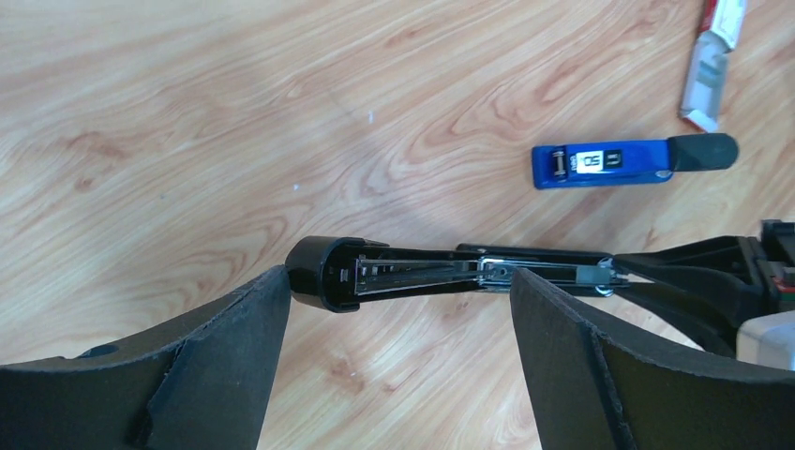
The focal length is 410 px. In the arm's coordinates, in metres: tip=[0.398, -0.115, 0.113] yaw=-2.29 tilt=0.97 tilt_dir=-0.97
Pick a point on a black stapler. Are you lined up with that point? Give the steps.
Black stapler: pixel (322, 272)
Where the gripper would land, going straight down: (383, 272)
Offset right in the picture ≈ -0.028 m
Offset up in the picture ≈ 0.001 m
Picture right, in the arm's axes = (cos(yaw), sin(yaw)) = (cos(-2.29), sin(-2.29)) = (-0.659, -0.752)
Picture up, in the arm's axes = (-sin(yaw), cos(yaw)) = (0.752, -0.659)
Move = offset right · picture right + offset up · picture up = -0.028 · (-0.659, -0.752) + 0.001 · (0.752, -0.659) = (0.019, 0.020) m
New position = tip + move = (0.398, -0.115) + (0.019, 0.020) = (0.417, -0.095) m
Length of the move = √(0.019² + 0.020²) = 0.028 m
Lined up (within 0.02 m)? 0.028 ≥ 0.02, so no
